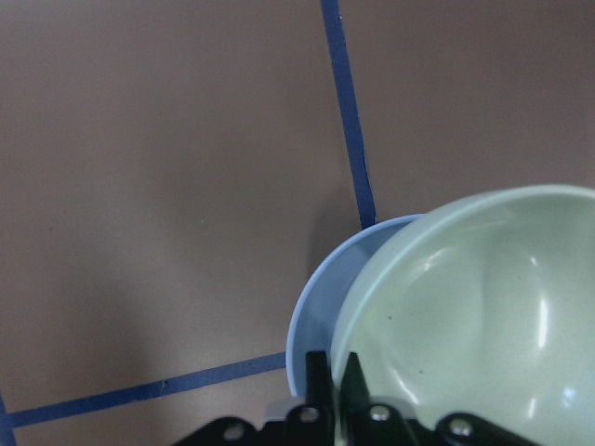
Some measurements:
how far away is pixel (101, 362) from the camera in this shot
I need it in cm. Approx. 26.2 centimetres
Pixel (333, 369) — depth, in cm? Approx. 14.4 centimetres
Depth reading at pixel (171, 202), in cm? Approx. 25.1 centimetres
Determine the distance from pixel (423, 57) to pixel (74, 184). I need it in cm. Approx. 21.3 centimetres
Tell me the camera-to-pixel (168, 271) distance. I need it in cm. Approx. 25.7 centimetres
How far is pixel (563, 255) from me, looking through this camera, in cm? Approx. 16.3 centimetres
